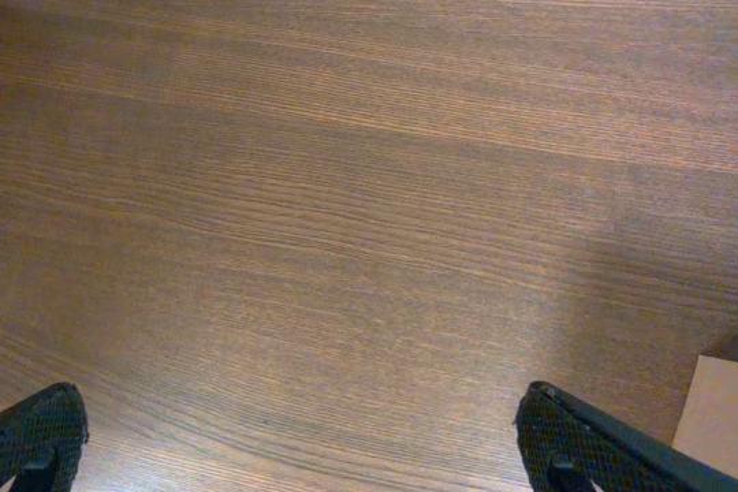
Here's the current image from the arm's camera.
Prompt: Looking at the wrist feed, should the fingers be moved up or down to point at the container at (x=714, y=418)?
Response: Down

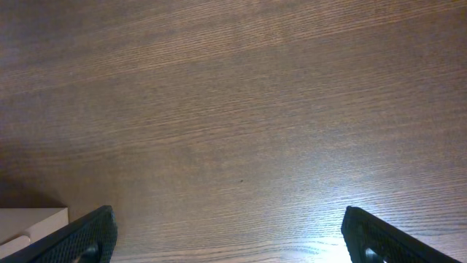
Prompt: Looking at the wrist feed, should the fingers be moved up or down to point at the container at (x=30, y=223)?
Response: Down

